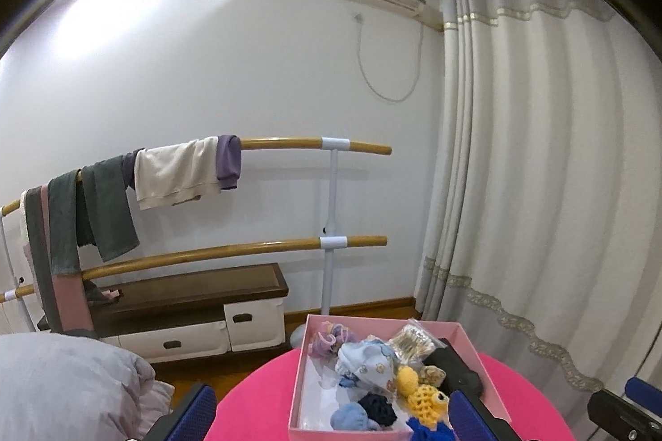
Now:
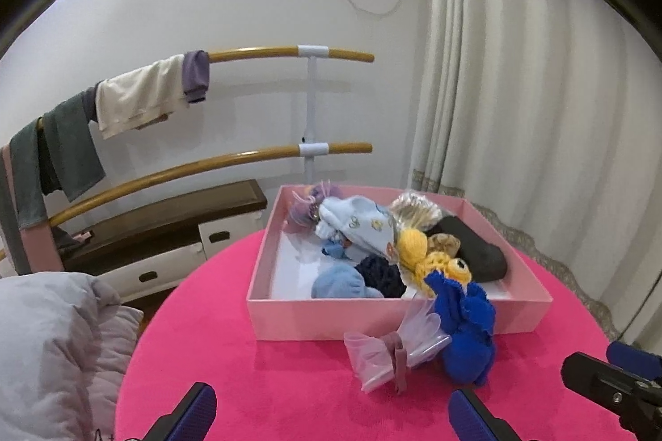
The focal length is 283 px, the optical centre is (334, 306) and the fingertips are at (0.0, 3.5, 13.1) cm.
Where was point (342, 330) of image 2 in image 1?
out of view
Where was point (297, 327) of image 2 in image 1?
out of view
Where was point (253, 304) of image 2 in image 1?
[291, 430]
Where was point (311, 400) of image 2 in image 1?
out of view
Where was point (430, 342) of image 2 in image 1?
out of view
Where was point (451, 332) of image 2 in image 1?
out of view
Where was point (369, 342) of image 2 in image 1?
out of view
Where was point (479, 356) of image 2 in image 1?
out of view
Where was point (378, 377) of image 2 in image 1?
out of view
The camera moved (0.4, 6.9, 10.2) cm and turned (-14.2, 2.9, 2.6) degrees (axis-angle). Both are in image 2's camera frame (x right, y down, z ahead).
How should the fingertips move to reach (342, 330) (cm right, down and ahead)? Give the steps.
Match in image 1: out of view, so can't triangulate
Depth by eye ≈ 27.3 cm
Right of the camera = (x - centre x) · depth / focal length = (342 - 334) · 27.3 / 283 = 0.8 cm
Down from the camera = (y - centre y) · depth / focal length = (330 - 306) · 27.3 / 283 = 2.3 cm
Offset = (right, down, depth) - fingertips = (0.8, 2.3, 27.3) - (0.0, 3.5, 13.1) = (0.8, -1.2, 14.2) cm
Would closing now pinch that exact spot? no
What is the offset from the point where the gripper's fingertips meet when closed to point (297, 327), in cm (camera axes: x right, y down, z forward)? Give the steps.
Match in image 1: out of view, so can't triangulate
Depth by eye ≈ 26.9 cm
Right of the camera = (x - centre x) · depth / focal length = (297 - 334) · 26.9 / 283 = -3.5 cm
Down from the camera = (y - centre y) · depth / focal length = (327 - 306) · 26.9 / 283 = 2.0 cm
Offset = (right, down, depth) - fingertips = (-3.5, 2.0, 26.9) - (0.0, 3.5, 13.1) = (-3.5, -1.5, 13.8) cm
Would closing now pinch that exact spot? no
